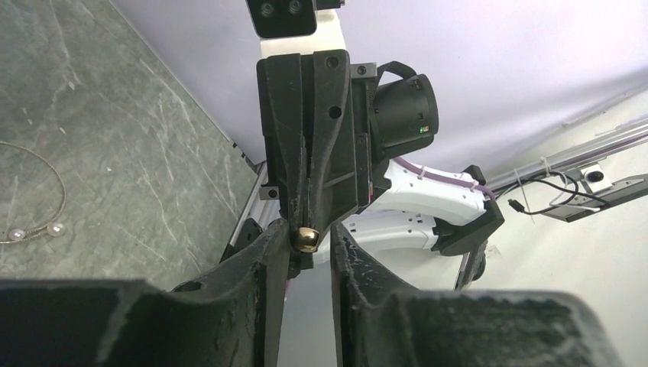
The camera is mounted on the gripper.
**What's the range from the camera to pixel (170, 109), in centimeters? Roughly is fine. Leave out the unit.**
58

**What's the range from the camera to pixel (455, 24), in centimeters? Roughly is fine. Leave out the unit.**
57

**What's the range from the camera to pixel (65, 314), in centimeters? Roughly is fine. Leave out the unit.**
3

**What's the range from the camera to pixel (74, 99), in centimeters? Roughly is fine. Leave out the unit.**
43

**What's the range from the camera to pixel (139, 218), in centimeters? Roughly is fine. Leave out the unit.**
44

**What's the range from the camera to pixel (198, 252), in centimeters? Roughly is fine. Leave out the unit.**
51

